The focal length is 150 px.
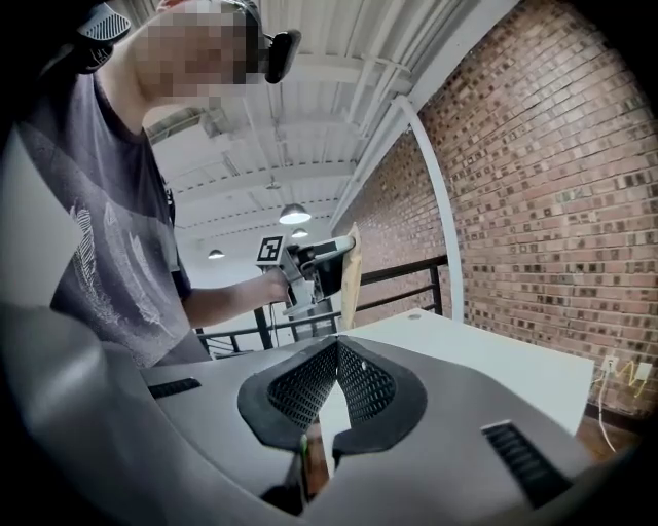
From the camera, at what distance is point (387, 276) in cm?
100.4

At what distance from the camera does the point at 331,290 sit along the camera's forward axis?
10.98 inches

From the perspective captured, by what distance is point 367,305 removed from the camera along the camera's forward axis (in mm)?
985

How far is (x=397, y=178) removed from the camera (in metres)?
1.54

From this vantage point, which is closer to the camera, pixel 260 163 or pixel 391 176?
pixel 391 176

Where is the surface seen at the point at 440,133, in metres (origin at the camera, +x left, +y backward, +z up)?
(-0.848, -0.841, 0.992)

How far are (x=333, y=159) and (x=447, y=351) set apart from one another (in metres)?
2.90

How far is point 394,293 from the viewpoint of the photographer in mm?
2106

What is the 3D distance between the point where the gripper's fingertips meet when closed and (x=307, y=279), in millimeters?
149

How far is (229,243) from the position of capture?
4.50 metres

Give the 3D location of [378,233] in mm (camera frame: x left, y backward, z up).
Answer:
(-726, -2257, 416)

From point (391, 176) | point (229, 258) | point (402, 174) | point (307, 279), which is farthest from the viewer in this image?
point (229, 258)

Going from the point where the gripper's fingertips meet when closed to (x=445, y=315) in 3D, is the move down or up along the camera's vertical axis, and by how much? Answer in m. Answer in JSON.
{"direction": "down", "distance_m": 0.442}

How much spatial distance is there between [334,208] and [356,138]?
106.75 inches

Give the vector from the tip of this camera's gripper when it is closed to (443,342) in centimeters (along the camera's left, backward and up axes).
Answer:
(-36.5, -28.9, -20.5)

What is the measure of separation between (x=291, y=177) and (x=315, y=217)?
2.37 meters

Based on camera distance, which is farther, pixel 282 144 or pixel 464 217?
pixel 282 144

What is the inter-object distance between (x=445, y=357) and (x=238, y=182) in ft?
10.31

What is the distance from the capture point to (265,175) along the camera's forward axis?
2.32 metres

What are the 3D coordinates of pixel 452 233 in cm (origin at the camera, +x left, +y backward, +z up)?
(-83.7, -89.6, 19.0)

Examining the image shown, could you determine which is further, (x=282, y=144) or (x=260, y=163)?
(x=260, y=163)

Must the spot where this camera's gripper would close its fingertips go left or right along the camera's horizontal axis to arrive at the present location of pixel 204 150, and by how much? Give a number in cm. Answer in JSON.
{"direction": "left", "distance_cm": 138.0}

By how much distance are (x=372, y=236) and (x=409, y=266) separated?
4.971ft

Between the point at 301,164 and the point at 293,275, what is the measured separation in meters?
2.75

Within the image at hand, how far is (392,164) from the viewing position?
156.3cm

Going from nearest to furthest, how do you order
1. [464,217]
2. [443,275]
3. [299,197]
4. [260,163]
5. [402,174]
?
[464,217]
[443,275]
[402,174]
[260,163]
[299,197]

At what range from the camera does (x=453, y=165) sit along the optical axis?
0.85 meters
